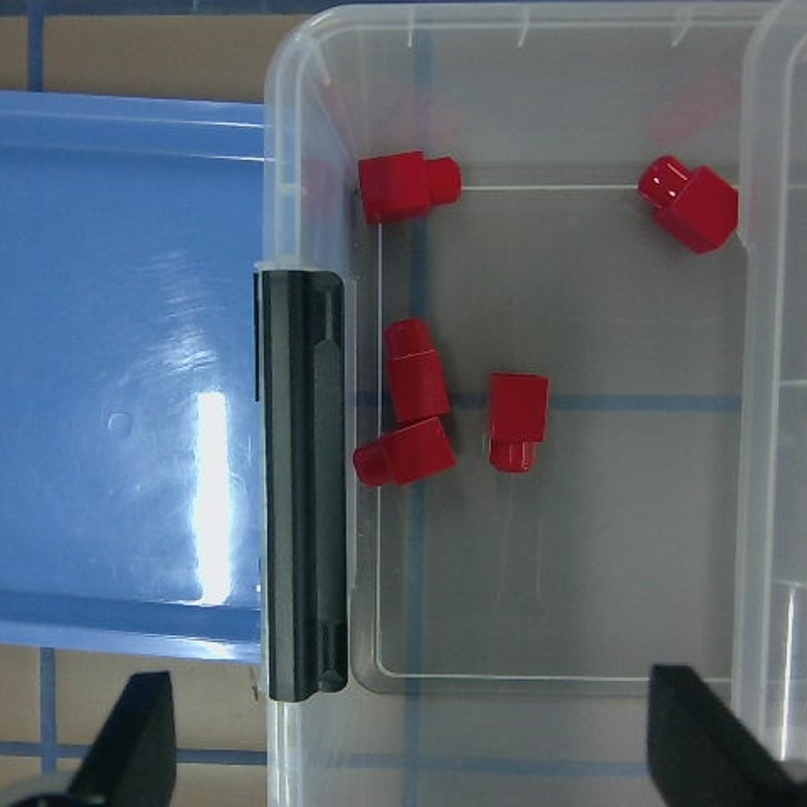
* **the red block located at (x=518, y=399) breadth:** 32 millimeters
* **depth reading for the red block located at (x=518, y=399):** 448 millimeters
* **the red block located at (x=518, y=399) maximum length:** 56 millimeters
